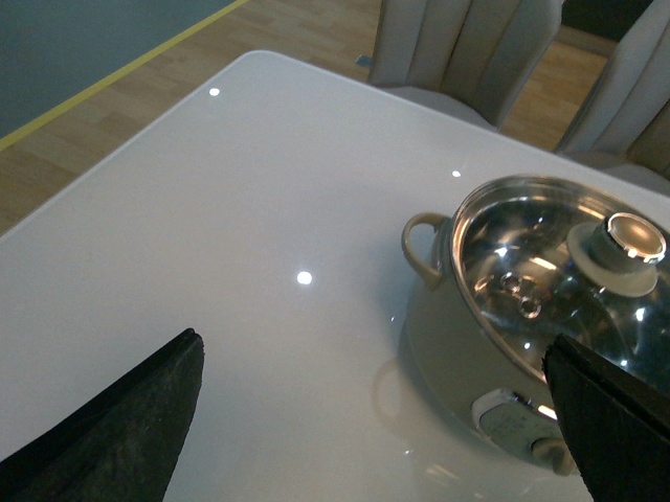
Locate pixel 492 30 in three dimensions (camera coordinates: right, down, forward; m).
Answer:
(0.467, -0.666, 1.219)

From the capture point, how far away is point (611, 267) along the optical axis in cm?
30.0

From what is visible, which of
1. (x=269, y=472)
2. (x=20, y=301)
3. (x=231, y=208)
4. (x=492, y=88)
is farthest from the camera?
(x=492, y=88)

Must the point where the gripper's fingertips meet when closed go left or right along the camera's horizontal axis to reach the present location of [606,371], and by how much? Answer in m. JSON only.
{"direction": "right", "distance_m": 0.046}

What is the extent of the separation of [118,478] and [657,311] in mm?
449

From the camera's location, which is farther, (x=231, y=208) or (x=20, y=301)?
(x=231, y=208)

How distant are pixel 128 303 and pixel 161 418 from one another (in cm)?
39.5

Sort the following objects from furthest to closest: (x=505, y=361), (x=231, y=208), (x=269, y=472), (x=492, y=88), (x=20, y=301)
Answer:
(x=492, y=88)
(x=231, y=208)
(x=20, y=301)
(x=269, y=472)
(x=505, y=361)

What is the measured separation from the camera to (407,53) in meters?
1.328

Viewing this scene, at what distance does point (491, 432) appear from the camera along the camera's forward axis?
1.071ft

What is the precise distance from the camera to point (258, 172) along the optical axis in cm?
58.6

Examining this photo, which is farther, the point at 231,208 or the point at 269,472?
the point at 231,208

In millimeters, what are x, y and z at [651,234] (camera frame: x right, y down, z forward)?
(230, -16, 300)

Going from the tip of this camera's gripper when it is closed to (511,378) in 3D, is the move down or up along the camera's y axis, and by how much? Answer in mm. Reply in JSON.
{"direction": "down", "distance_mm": 64}

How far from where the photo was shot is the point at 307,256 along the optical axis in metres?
0.502

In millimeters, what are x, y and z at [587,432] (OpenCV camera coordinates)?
(53, 36, 86)

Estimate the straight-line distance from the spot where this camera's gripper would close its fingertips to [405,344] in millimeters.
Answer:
358

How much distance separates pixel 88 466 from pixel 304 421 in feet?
1.132

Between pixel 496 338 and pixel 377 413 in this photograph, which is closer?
pixel 496 338

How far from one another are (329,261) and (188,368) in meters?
0.411

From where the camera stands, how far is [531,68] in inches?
46.37

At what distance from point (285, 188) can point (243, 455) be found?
0.340 metres

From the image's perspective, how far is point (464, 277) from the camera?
33.0cm

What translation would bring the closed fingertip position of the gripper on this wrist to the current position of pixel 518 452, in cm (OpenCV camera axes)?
(13.5, 13.1, 22.1)

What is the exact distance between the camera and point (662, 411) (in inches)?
2.86

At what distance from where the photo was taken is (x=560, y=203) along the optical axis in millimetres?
412

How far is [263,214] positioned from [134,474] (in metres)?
0.473
